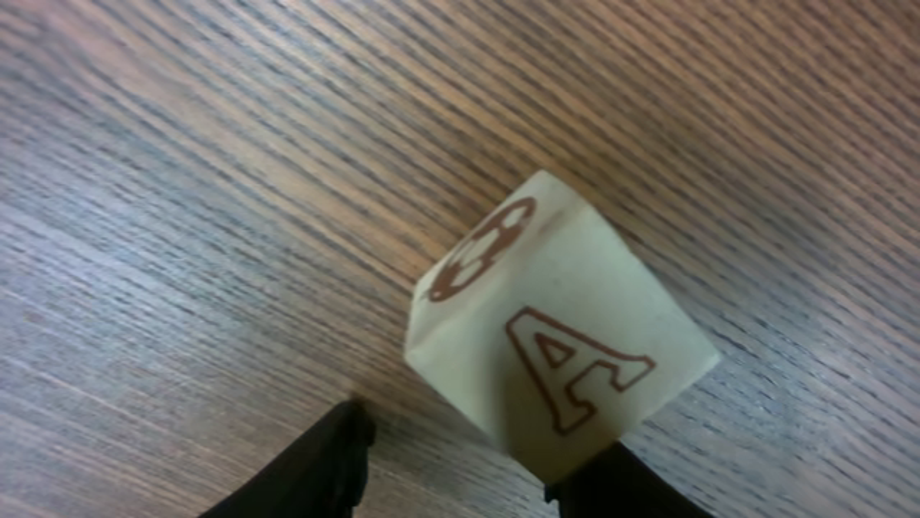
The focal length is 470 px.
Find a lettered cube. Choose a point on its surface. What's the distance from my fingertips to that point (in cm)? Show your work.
Where the fingertips would meet: at (456, 425), depth ≈ 9.5 cm
Lettered cube: at (554, 343), depth ≈ 5.8 cm
Ahead = object depth - fingertip depth = 5.8 - 9.5 = -3.7 cm
Right of the fingertips ≈ 1.2 cm
Down from the fingertips ≈ -2.3 cm
Total distance = sqrt(ahead^2 + right^2 + down^2) = sqrt((-3.7)^2 + 1.2^2 + (-2.3)^2) = 4.5 cm
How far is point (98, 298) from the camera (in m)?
0.090
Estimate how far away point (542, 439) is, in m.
0.062
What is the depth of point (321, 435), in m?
0.076
